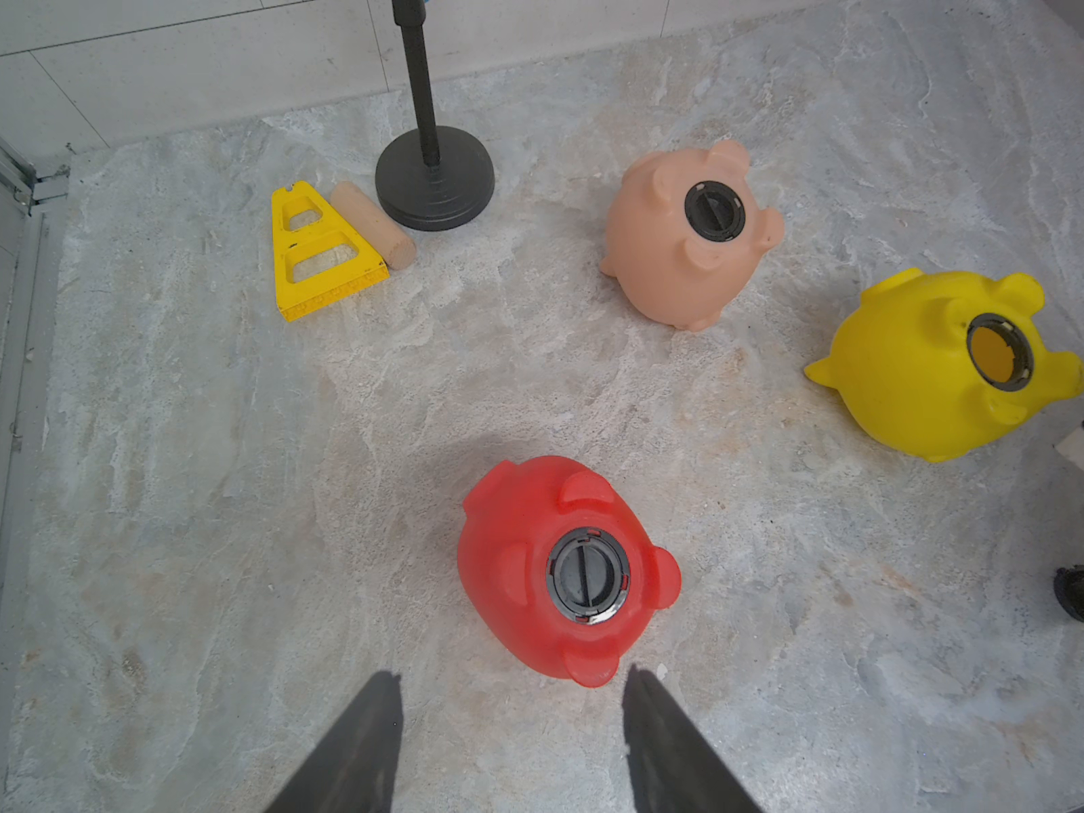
Is the black plug at pixel (586, 574) farther from the camera than the dowel at pixel (372, 225), or is it the other way around?
Answer:
The dowel
Jaw opening for the black plug at pixel (586, 574)?
Answer:
1.7 inches
